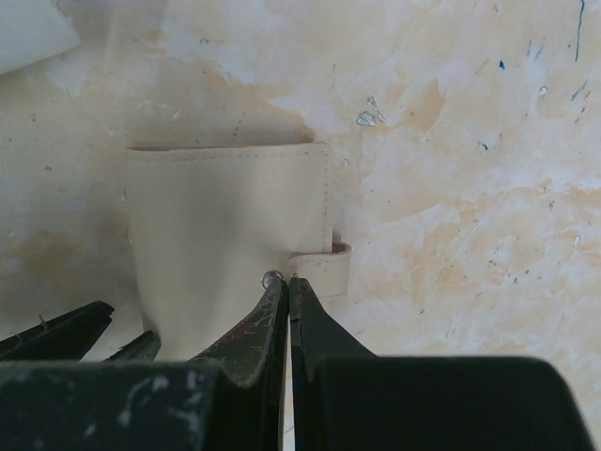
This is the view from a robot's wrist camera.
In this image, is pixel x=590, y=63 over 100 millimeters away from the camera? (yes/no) yes
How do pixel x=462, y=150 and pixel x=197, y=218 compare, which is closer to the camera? pixel x=197, y=218
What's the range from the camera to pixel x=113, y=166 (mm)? approx. 148 millimeters
